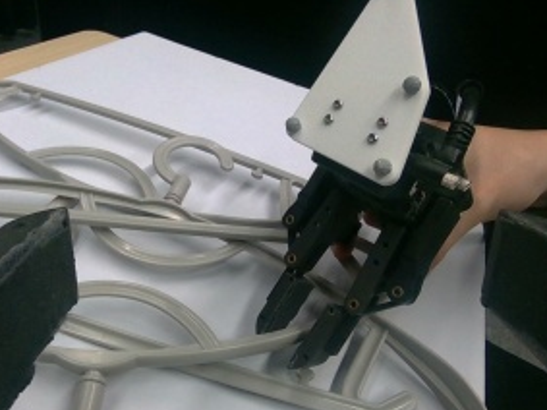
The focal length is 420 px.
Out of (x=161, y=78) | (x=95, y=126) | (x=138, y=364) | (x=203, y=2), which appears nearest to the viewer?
(x=138, y=364)

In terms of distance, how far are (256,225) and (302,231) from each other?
82mm

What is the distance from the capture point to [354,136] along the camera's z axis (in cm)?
17.1

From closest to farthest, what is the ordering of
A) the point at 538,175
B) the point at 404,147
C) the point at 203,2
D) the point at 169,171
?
the point at 404,147
the point at 538,175
the point at 169,171
the point at 203,2

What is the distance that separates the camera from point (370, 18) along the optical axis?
6.86 inches

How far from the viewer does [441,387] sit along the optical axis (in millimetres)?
247

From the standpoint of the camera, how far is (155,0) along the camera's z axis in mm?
1207

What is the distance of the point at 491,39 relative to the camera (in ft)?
2.55

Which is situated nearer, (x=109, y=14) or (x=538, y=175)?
(x=538, y=175)

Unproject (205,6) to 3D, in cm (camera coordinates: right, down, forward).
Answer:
(-18.5, -53.7, 111.2)

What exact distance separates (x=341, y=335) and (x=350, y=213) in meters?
0.06

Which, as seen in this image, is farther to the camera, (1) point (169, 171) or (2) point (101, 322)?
(1) point (169, 171)

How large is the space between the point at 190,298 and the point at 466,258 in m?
0.23

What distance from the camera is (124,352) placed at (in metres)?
0.23

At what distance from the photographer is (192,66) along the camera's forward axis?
543 mm

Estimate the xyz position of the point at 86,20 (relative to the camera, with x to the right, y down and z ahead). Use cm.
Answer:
(-66.2, -65.2, 141.4)

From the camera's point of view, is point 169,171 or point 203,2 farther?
point 203,2

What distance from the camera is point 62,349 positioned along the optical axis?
0.22m

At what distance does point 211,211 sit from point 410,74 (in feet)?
0.68

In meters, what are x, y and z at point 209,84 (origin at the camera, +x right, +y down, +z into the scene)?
(-0.080, -0.150, 0.513)

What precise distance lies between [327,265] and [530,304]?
233mm

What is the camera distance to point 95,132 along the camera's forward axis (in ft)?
1.27

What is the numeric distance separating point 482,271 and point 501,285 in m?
0.29
